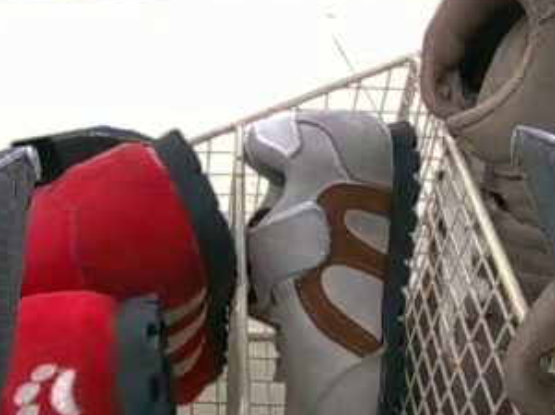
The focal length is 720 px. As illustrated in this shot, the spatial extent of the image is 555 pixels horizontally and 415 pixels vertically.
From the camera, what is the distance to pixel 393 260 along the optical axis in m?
0.22

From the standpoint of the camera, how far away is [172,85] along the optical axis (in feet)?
1.88

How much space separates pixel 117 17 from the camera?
64.3cm

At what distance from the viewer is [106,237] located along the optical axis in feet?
0.68

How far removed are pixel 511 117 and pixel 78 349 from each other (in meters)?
0.13

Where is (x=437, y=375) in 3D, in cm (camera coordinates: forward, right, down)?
(26.2, 5.5, 5.8)

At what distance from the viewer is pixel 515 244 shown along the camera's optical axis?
0.22 m

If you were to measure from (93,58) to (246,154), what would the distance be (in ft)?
1.23

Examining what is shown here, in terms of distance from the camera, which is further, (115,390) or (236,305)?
(236,305)

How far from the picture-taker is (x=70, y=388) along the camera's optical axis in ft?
0.52

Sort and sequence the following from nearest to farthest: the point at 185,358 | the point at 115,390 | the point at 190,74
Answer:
the point at 115,390
the point at 185,358
the point at 190,74

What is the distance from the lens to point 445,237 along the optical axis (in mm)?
251

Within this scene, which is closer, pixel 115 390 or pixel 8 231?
pixel 8 231

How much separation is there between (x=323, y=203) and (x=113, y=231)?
67 millimetres

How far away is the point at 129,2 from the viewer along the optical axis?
0.67 m

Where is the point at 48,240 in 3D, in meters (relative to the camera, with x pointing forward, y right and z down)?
(0.203, -0.065, 0.009)

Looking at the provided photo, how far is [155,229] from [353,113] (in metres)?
0.08

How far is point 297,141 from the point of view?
0.795 ft

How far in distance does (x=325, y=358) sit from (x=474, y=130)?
0.08 meters

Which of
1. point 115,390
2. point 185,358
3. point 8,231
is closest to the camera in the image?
point 8,231

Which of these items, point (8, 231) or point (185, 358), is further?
point (185, 358)

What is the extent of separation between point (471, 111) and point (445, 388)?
3.95 inches

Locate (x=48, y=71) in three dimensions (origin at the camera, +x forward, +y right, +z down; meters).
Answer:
(0.568, -0.187, -0.112)
